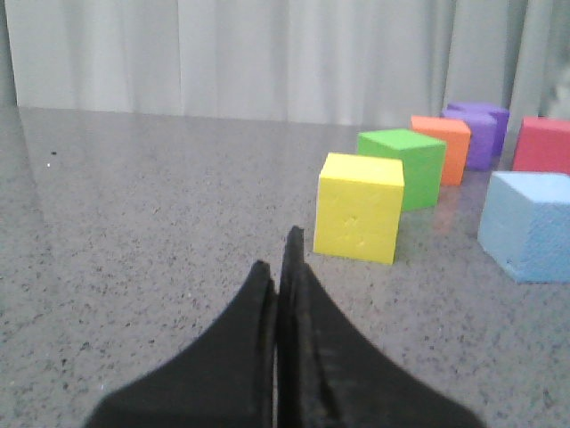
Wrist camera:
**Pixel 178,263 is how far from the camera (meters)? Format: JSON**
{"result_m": 0.31}

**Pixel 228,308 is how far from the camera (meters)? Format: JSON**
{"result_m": 0.10}

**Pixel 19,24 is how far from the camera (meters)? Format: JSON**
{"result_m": 0.74}

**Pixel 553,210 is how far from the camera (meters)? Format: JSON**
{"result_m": 0.29}

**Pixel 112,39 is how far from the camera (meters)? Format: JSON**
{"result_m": 0.73}

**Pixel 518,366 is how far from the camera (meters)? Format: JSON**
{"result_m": 0.23}

